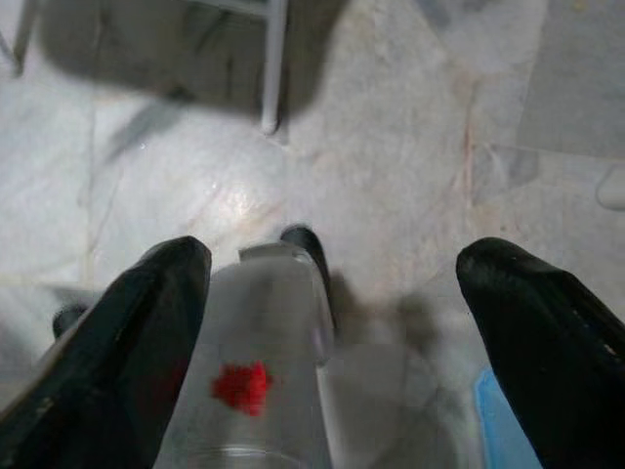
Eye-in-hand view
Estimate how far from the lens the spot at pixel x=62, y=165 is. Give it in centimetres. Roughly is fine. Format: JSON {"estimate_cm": 60}
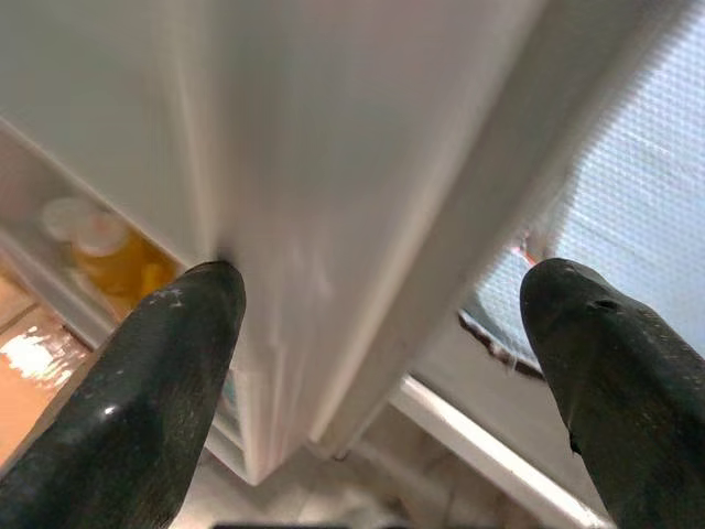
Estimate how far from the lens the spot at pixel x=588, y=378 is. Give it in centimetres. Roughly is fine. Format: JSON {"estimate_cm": 8}
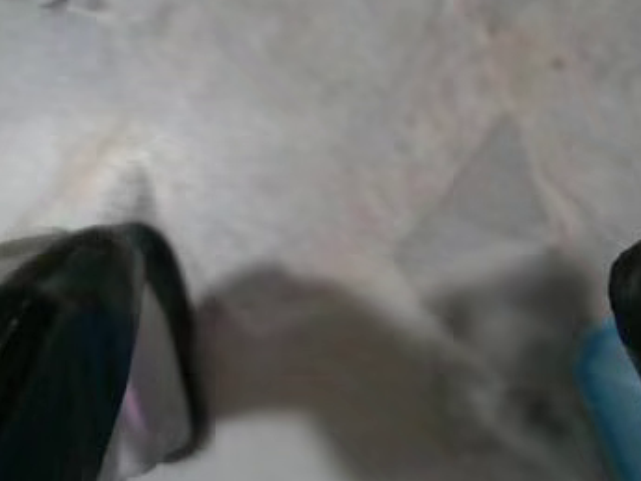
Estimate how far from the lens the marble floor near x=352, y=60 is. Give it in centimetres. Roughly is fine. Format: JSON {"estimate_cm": 60}
